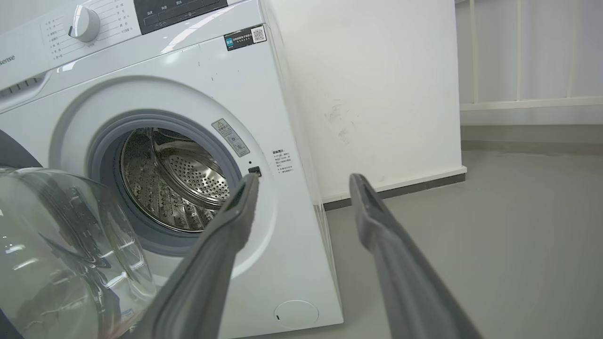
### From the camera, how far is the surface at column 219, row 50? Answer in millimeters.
The depth is 382 millimeters.

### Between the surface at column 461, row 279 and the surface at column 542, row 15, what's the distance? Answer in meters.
Around 1.325 meters, point to point.

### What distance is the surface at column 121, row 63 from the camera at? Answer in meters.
Roughly 0.395 meters from the viewpoint.

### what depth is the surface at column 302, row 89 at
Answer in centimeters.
About 96.8 centimeters.

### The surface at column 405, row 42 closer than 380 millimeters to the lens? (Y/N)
N

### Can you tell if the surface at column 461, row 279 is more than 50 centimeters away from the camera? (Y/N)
Y

